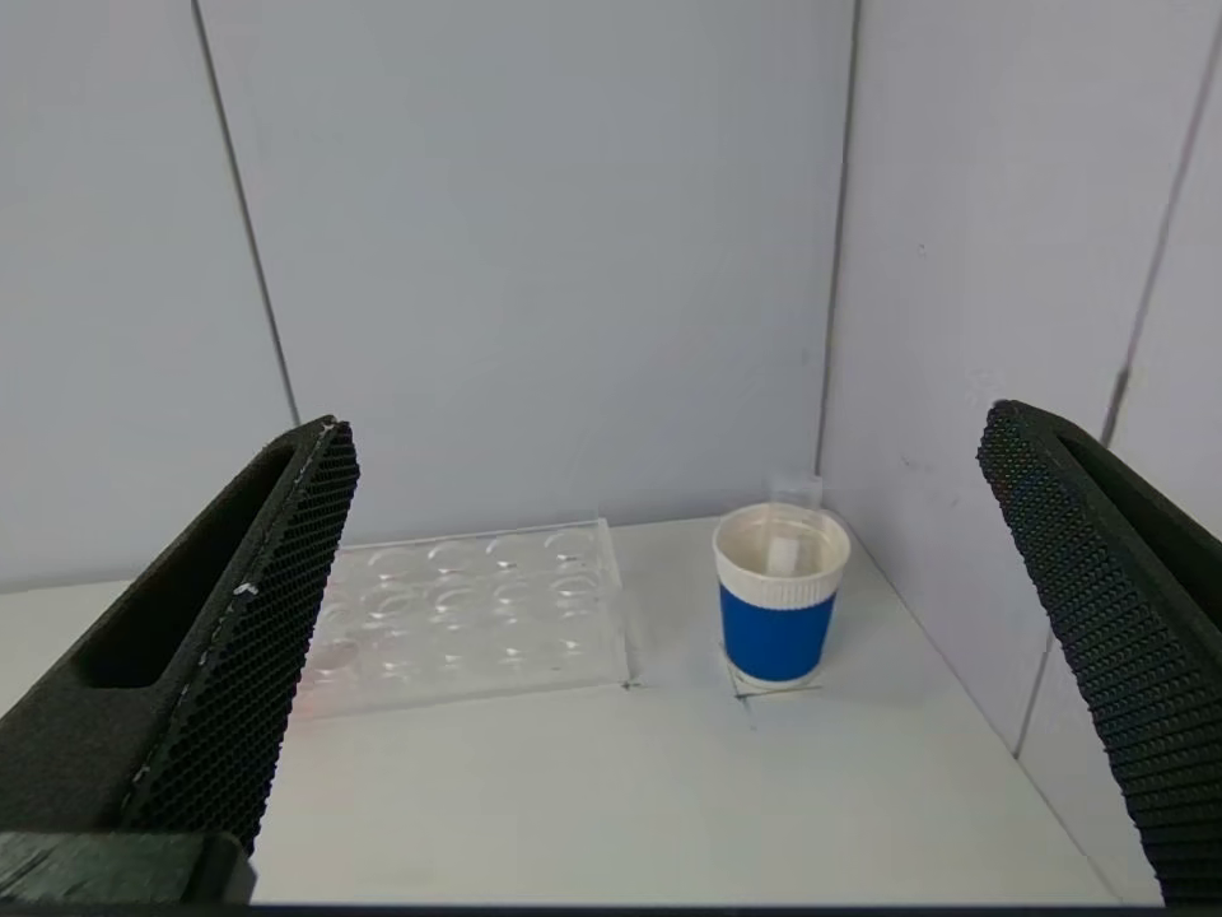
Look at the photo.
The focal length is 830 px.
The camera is 36.3cm above the table.
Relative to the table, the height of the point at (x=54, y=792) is 30.9cm.
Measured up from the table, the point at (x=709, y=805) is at 0.0cm.
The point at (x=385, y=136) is 29.5cm above the table.
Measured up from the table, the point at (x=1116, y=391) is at 21.4cm.
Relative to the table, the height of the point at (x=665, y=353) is 13.4cm.
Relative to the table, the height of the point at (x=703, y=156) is 27.1cm.
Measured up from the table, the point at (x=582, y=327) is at 15.9cm.
